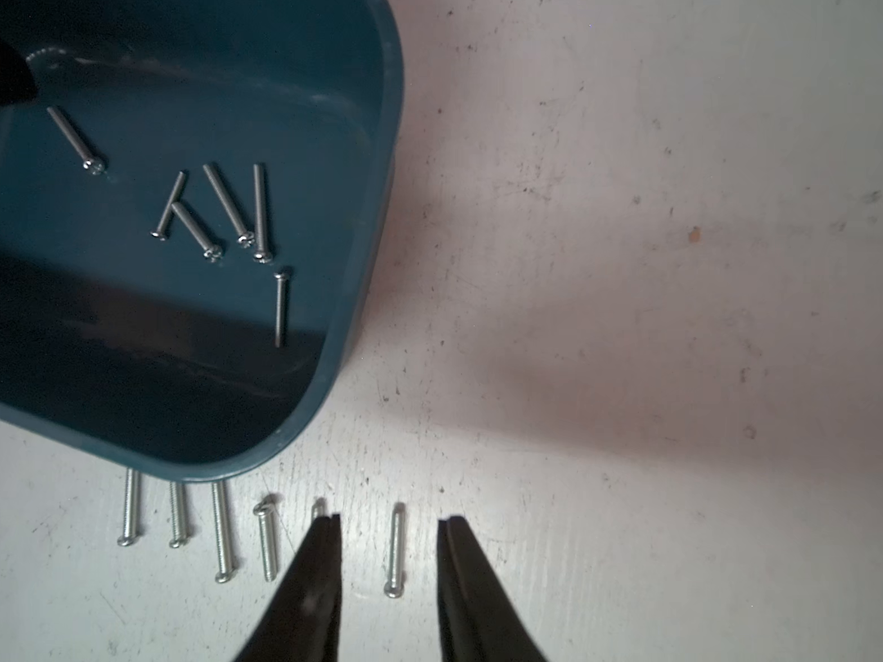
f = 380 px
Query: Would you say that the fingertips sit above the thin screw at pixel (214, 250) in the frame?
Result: No.
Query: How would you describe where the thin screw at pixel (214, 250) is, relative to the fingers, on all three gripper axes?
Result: Left: 3.6 in; up: 1.4 in; forward: 4.5 in.
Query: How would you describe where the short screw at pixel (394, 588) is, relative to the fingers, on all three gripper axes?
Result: Left: 0.2 in; down: 3.6 in; forward: 1.7 in.
